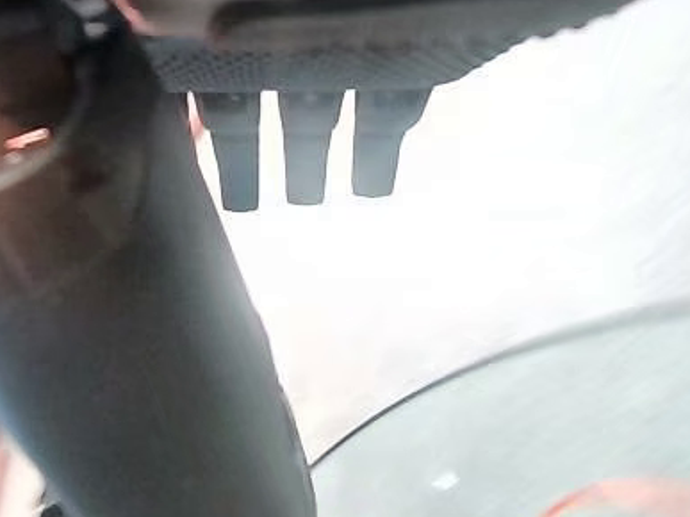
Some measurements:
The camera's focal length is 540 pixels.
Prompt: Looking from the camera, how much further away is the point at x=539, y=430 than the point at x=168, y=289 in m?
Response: Around 0.174 meters, I think.

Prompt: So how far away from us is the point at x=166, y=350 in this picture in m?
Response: 0.065 meters, roughly.

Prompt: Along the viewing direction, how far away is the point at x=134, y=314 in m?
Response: Around 0.061 meters.

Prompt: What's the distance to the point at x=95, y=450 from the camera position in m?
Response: Roughly 0.068 meters.

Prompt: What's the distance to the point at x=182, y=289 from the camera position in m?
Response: 0.064 meters.

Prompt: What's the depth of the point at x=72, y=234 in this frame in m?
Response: I'd estimate 0.053 meters.

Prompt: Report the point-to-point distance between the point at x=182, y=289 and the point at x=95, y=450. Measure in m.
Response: Straight line: 0.025 meters.

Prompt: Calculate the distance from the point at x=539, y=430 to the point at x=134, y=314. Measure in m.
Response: approx 0.213 meters

